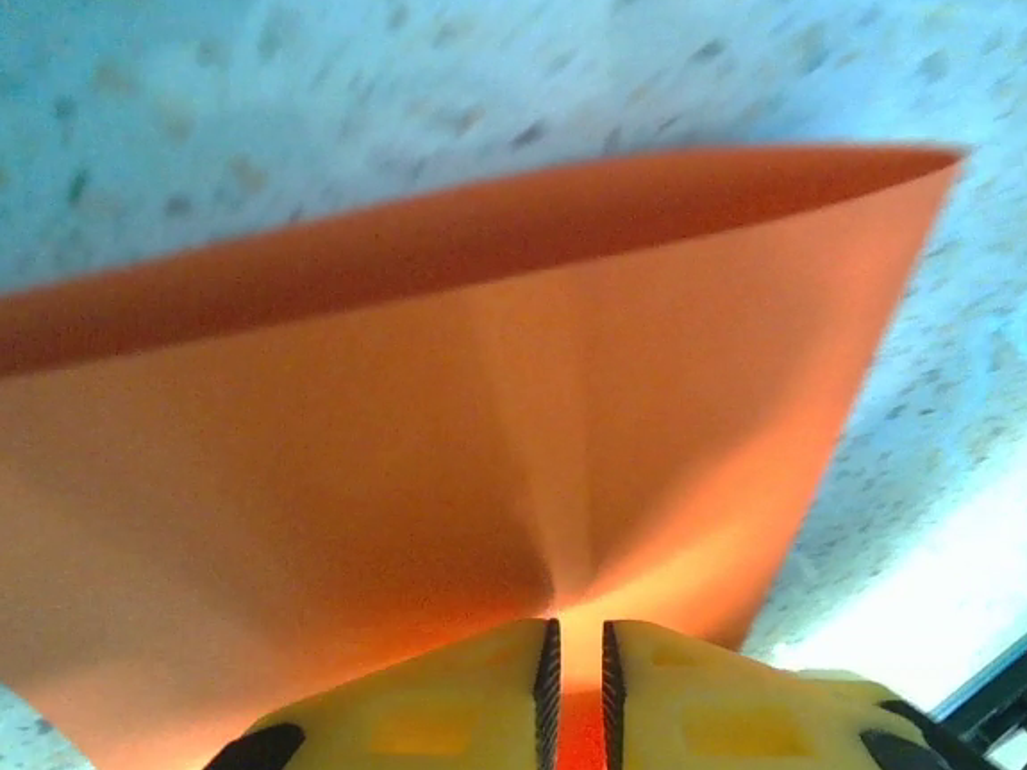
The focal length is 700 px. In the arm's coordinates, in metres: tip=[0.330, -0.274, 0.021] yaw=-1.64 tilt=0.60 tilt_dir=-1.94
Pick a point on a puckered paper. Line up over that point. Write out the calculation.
Puckered paper: at (447, 435)
Spot straight below the gripper: (549, 609)
Error right in the image ≈ -0.012 m
Error up in the image ≈ 0.037 m
Image right, in the arm's axes = (cos(yaw), sin(yaw)) = (cos(-1.64), sin(-1.64)) = (-0.069, -0.998)
Image up, in the arm's axes = (-sin(yaw), cos(yaw)) = (0.998, -0.069)
Move = error right × image right + error up × image up = -0.012 × (-0.069, -0.998) + 0.037 × (0.998, -0.069) = (0.038, 0.009) m
New position = tip + move = (0.330, -0.274) + (0.038, 0.009) = (0.368, -0.265) m
Length of the move = √(0.038² + 0.009²) = 0.039 m
Lined up to begin with (within 0.02 m)? 0.039 ≥ 0.02, so no
